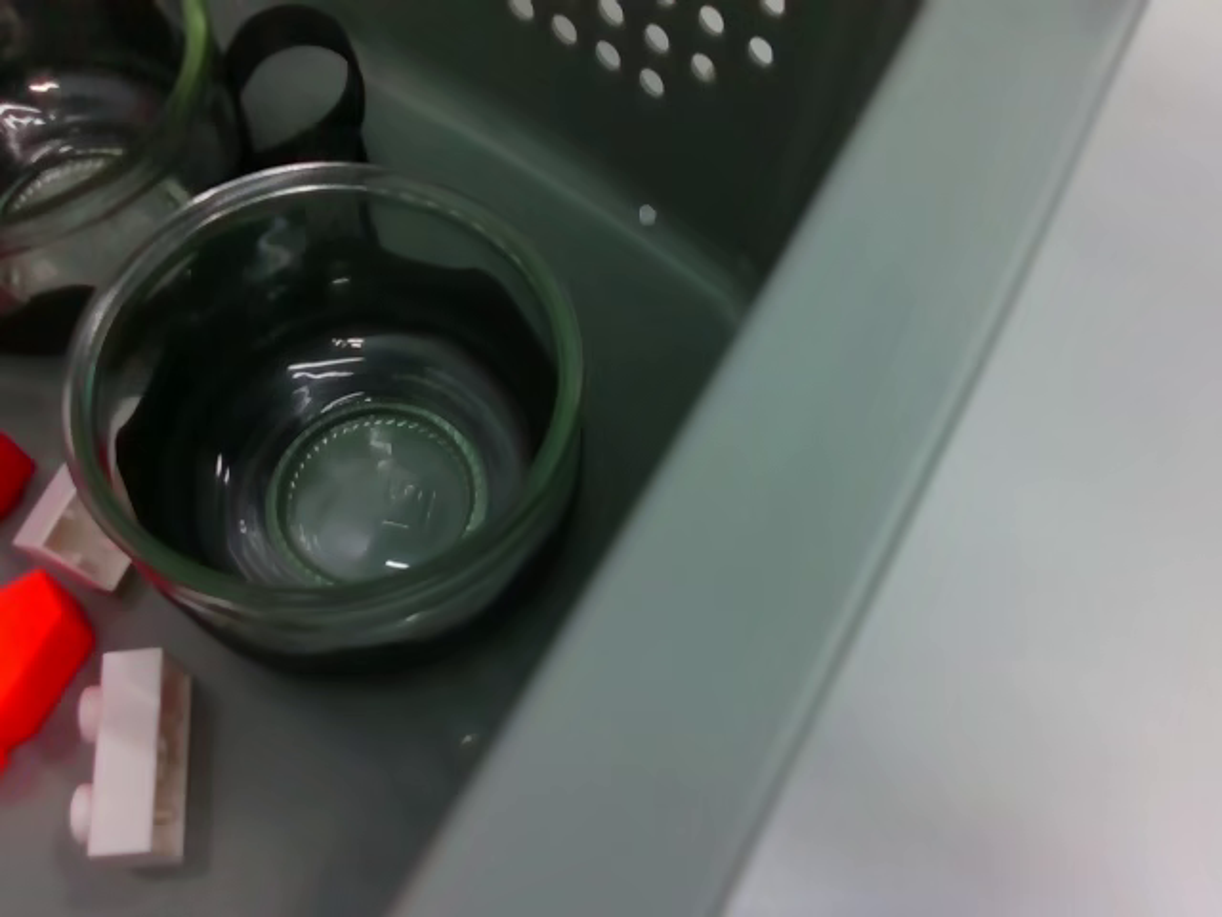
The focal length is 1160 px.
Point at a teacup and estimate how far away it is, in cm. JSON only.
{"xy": [327, 409], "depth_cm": 21.3}
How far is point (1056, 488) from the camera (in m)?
0.221
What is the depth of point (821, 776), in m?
0.198
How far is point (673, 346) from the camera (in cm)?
22.9
